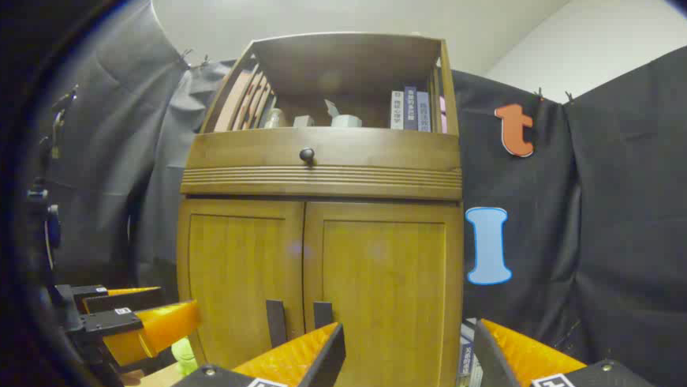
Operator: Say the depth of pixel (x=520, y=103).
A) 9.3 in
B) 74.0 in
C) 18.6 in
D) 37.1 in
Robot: D
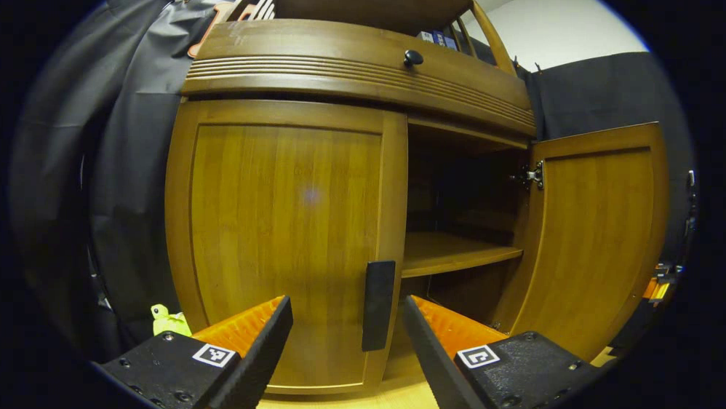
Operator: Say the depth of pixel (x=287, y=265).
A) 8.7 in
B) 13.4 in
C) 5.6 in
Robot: A
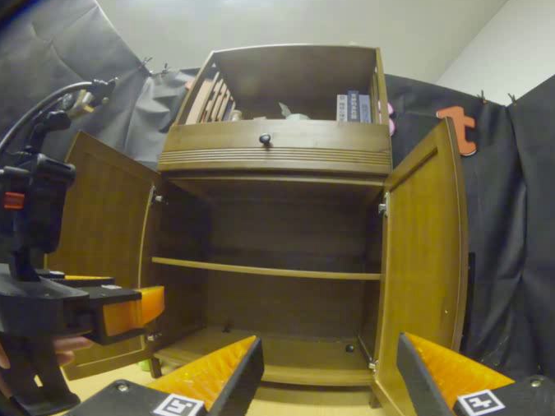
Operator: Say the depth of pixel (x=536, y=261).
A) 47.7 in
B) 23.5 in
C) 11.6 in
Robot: B
